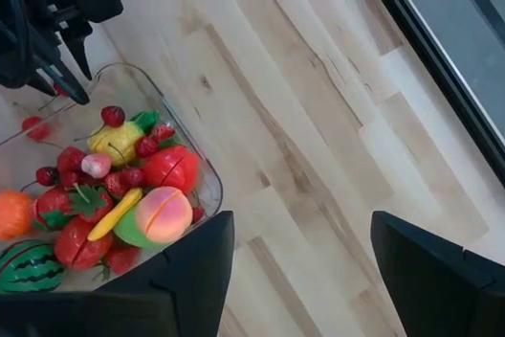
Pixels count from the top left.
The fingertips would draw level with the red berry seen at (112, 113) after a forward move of 228 millimeters.
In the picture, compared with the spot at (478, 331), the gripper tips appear higher.
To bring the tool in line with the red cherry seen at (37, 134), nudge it left.
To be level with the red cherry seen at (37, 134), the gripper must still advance 254 millimeters.
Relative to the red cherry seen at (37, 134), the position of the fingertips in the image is lower.
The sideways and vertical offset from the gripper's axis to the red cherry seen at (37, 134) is 292 millimeters left and 29 millimeters down.
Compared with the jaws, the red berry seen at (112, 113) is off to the left.
